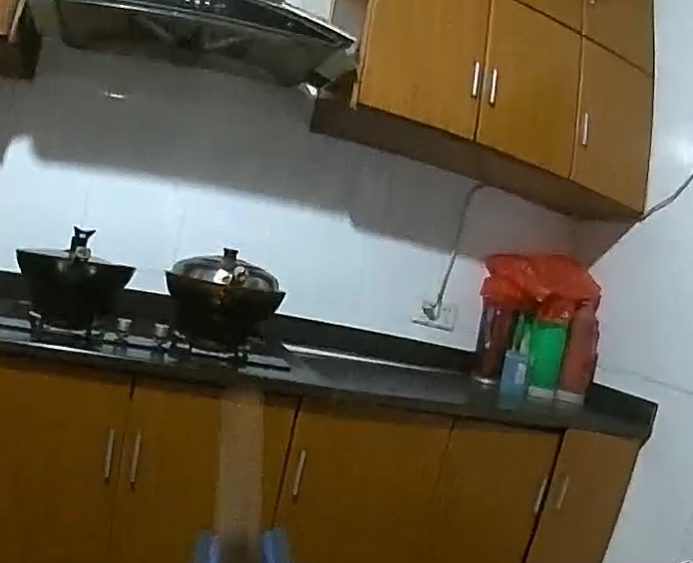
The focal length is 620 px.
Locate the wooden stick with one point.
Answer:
(239, 502)

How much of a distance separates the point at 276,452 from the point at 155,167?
0.964 metres

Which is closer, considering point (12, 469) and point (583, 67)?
point (12, 469)

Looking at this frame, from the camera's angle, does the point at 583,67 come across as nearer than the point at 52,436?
No

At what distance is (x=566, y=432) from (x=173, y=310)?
116.9cm

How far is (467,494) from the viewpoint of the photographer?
157.2cm

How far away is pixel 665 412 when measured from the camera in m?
1.767

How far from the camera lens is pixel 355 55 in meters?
1.667

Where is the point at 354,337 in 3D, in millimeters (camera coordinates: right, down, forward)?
(27, 183, 2034)

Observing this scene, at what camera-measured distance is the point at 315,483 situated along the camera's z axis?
1419mm

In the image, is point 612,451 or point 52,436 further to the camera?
point 612,451

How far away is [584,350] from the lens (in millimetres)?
2058

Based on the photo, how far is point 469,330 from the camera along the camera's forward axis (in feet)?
7.225

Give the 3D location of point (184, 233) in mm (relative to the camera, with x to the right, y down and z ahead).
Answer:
(-489, -154, 1845)

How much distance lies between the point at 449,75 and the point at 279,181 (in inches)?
24.92

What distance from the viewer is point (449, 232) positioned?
7.106 feet

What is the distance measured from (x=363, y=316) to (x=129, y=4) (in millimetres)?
1217

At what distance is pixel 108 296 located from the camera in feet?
4.772
